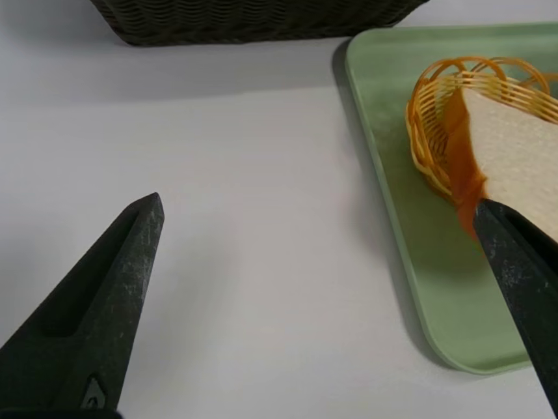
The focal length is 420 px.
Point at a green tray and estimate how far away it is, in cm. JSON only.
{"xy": [459, 302], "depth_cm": 27.0}
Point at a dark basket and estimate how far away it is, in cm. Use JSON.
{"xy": [159, 14], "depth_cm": 27.2}
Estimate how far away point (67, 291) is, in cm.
8.4
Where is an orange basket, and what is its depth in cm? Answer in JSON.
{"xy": [474, 73], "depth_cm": 27.9}
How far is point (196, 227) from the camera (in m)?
0.27
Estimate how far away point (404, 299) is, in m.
0.27
